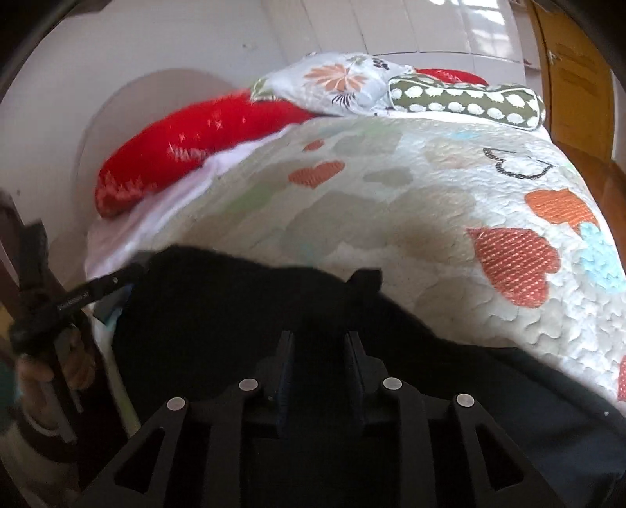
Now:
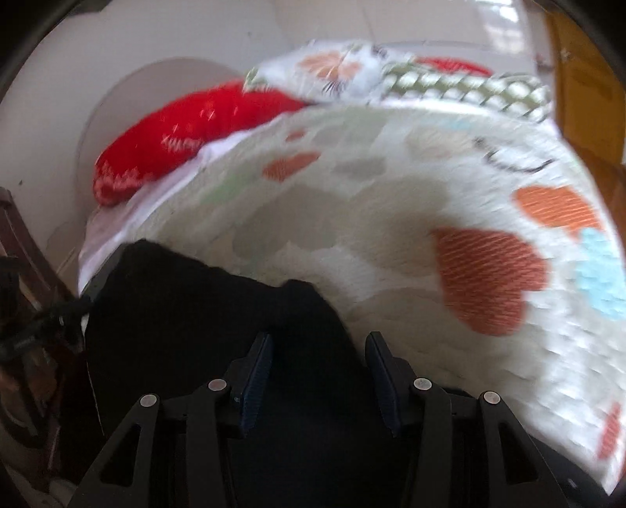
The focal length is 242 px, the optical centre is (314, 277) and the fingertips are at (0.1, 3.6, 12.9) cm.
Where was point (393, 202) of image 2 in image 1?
[428, 207]
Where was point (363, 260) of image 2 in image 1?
[415, 256]
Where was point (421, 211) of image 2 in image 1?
[455, 214]
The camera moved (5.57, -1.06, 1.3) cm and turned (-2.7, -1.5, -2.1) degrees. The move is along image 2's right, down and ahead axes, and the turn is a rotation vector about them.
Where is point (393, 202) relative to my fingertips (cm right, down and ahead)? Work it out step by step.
Same point in image 1: (428, 207)
Lens distortion: too large to triangulate
Depth ≈ 20.2 cm
Right of the camera ≈ 7.1 cm
Down from the camera ≈ -6.7 cm
From the fingertips = (right, down, depth) - fingertips = (7.1, -6.7, 20.2) - (0.1, 3.6, 12.9) = (7.0, -10.3, 7.3) cm
Would the fingertips close on that exact spot? no
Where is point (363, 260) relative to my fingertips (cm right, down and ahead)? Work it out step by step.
Same point in image 1: (415, 256)
Lens distortion: too large to triangulate
Depth ≈ 17.2 cm
Right of the camera = (x - centre x) · depth / focal length = (363 - 314) · 17.2 / 242 = 3.5 cm
Down from the camera = (y - centre y) · depth / focal length = (260 - 277) · 17.2 / 242 = -1.2 cm
From the fingertips = (right, down, depth) - fingertips = (3.5, -1.2, 17.2) - (0.1, 3.6, 12.9) = (3.4, -4.8, 4.3) cm
Would the fingertips close on that exact spot? no
